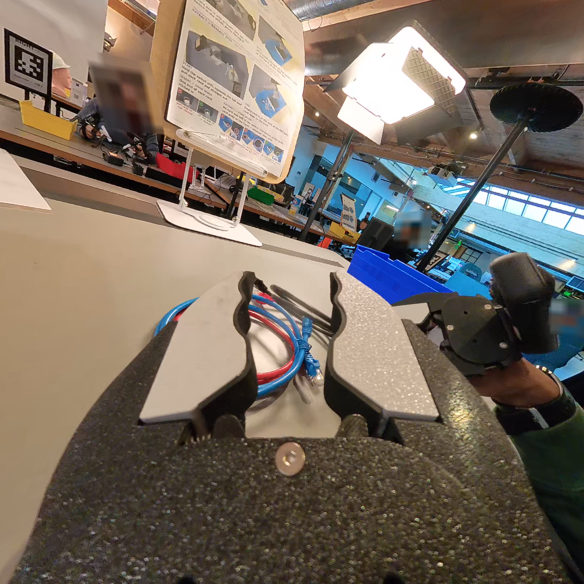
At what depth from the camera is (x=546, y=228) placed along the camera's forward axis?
495.9 cm

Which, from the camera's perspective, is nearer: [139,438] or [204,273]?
[139,438]

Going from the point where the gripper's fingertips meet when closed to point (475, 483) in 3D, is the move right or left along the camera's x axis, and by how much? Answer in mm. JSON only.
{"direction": "right", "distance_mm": 37}

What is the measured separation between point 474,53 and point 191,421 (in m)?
2.98

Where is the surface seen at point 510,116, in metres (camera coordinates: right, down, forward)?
(1.222, -0.982, 1.372)

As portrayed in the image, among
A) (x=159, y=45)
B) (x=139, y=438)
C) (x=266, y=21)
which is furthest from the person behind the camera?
(x=266, y=21)

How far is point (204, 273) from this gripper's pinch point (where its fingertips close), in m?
0.26

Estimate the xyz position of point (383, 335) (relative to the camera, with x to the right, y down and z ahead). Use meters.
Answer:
(0.031, 0.015, 0.084)

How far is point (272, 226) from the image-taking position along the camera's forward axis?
2.23 metres

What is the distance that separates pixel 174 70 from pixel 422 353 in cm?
64.0

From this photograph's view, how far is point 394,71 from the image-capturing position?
1.968 feet

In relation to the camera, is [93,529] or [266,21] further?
[266,21]

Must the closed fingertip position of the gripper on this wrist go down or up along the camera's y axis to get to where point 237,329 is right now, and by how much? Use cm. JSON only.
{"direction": "down", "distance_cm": 2.4}

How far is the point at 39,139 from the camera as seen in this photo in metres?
1.20

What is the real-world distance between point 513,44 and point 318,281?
254.3 centimetres

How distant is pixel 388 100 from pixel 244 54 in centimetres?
43.2

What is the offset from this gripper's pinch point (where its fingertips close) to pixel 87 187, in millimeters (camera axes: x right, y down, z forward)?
(-382, -185, 315)

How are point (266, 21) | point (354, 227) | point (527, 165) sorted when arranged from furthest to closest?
point (527, 165) → point (354, 227) → point (266, 21)

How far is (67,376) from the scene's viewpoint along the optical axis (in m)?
0.16

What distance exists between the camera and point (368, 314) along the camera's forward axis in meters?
0.09

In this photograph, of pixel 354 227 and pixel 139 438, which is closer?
pixel 139 438

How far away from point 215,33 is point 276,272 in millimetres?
485

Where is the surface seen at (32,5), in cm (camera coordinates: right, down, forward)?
(-432.7, -478.3, 408.8)

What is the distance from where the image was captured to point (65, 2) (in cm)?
438.8

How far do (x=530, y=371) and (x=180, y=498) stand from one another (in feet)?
1.07

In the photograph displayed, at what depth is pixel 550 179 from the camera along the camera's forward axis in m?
4.70

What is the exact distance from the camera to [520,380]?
238 millimetres
